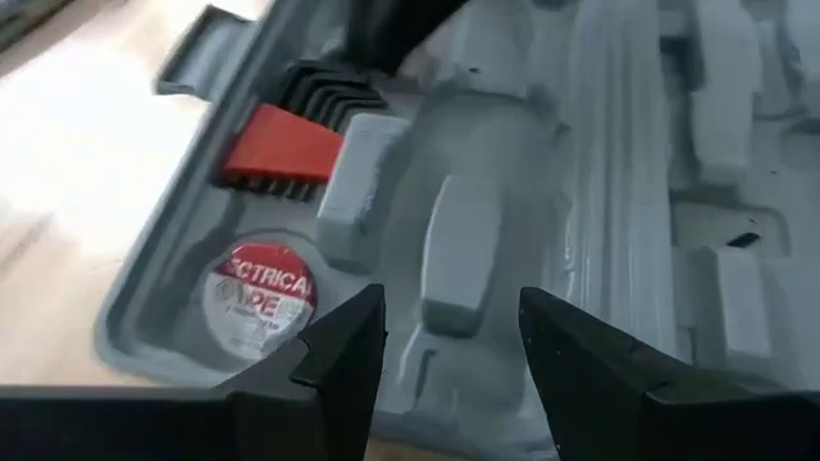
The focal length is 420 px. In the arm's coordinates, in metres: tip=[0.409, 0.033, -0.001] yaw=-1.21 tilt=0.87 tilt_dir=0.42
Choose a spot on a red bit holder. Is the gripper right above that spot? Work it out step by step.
Red bit holder: at (279, 161)
Spot straight below the gripper: (451, 306)
Gap right in the image ≈ -0.053 m
Gap up in the image ≈ 0.049 m
Image right, in the arm's axes = (cos(yaw), sin(yaw)) = (cos(-1.21), sin(-1.21)) = (0.353, -0.936)
Image up, in the arm's axes = (-sin(yaw), cos(yaw)) = (0.936, 0.353)
Move = gap right × image right + gap up × image up = -0.053 × (0.353, -0.936) + 0.049 × (0.936, 0.353) = (0.027, 0.067) m
Goal = tip + move = (0.409, 0.033) + (0.027, 0.067) = (0.436, 0.100) m
Distance to move = √(0.027² + 0.067²) = 0.072 m
Lined up (within 0.02 m)? 0.072 ≥ 0.02, so no
